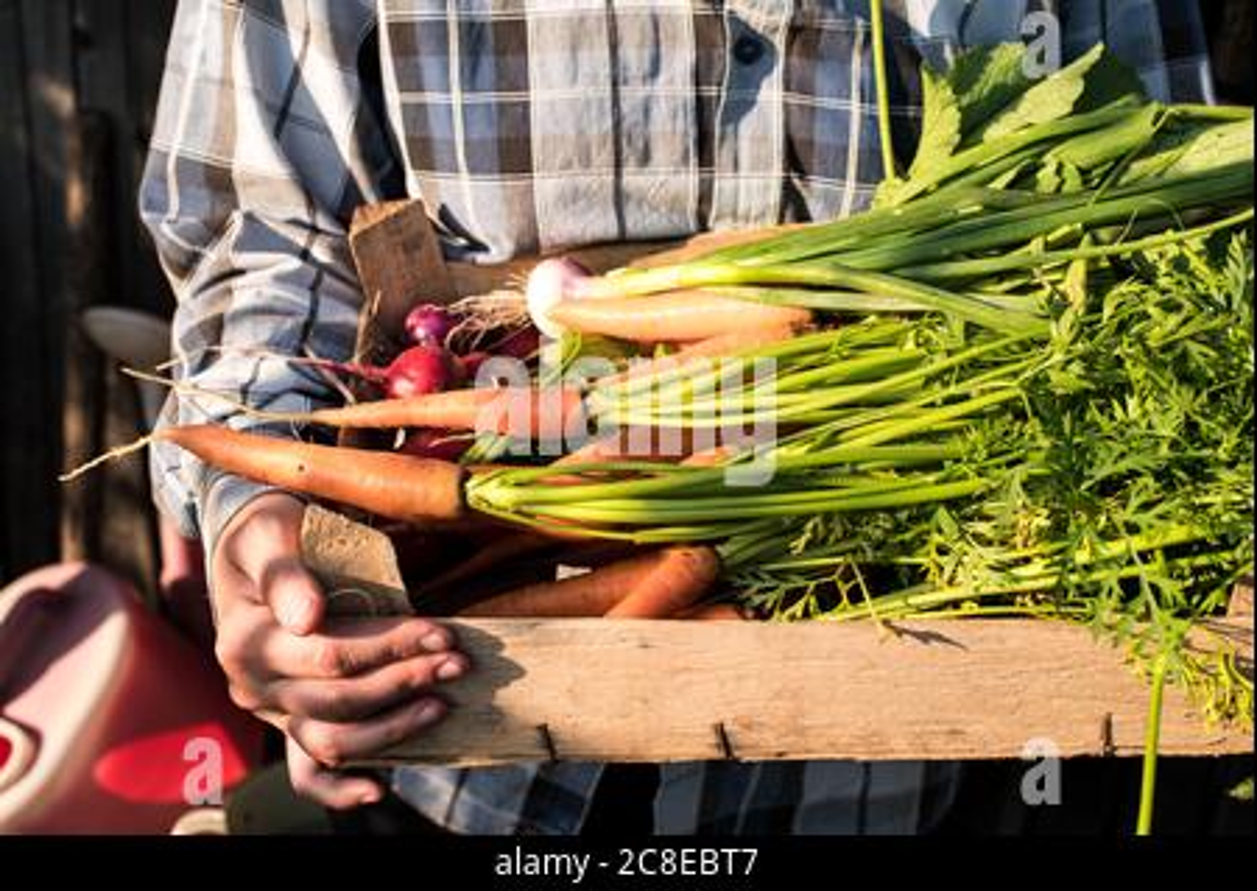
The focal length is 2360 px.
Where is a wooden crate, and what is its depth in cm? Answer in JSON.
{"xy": [741, 663], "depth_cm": 112.5}
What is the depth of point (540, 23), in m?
1.35
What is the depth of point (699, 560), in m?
1.18
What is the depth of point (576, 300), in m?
1.29
